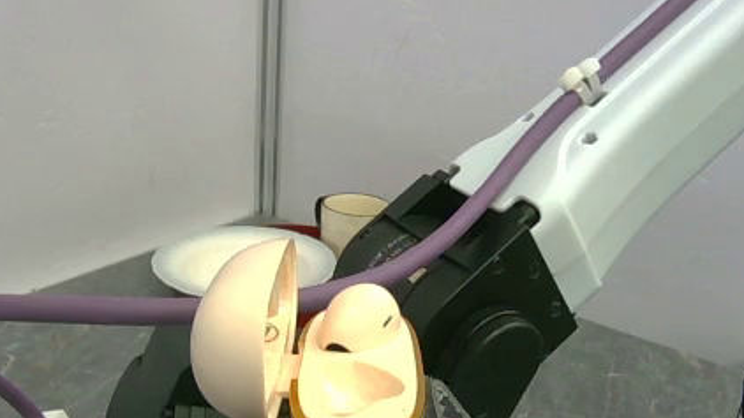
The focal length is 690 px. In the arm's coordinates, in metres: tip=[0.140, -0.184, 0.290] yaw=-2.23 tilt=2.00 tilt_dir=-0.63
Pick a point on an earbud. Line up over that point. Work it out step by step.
Earbud: pixel (362, 316)
Where the gripper would land: below the image
Offset right in the image: about -0.002 m
Offset up in the image: about -0.013 m (as if seen from straight overhead; perspective puts the point's pixel above the landing spot)
Image right, in the arm's axes = (cos(yaw), sin(yaw)) = (cos(-2.23), sin(-2.23)) = (-0.612, -0.790)
Image up, in the arm's axes = (-sin(yaw), cos(yaw)) = (0.790, -0.612)
Move = offset right * image right + offset up * image up = -0.002 * (-0.612, -0.790) + (-0.013) * (0.790, -0.612) = (-0.009, 0.010) m
Goal = tip + move = (0.140, -0.184) + (-0.009, 0.010) = (0.131, -0.174) m
Distance to move = sqrt((-0.009)^2 + 0.010^2) = 0.013 m
Lined up before moving (within 0.02 m)? 0.013 < 0.02, so yes
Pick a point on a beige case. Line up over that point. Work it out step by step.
Beige case: pixel (357, 403)
Where the gripper would land: below the image
Offset right in the image: about -0.002 m
Offset up in the image: about -0.032 m (as if seen from straight overhead; perspective puts the point's pixel above the landing spot)
Image right, in the arm's axes = (cos(yaw), sin(yaw)) = (cos(-2.23), sin(-2.23)) = (-0.612, -0.790)
Image up, in the arm's axes = (-sin(yaw), cos(yaw)) = (0.790, -0.612)
Move = offset right * image right + offset up * image up = -0.002 * (-0.612, -0.790) + (-0.032) * (0.790, -0.612) = (-0.024, 0.021) m
Goal = tip + move = (0.140, -0.184) + (-0.024, 0.021) = (0.116, -0.163) m
Distance to move = sqrt((-0.024)^2 + 0.021^2) = 0.032 m
Lined up before moving (within 0.02 m)? 0.032 >= 0.02, so no
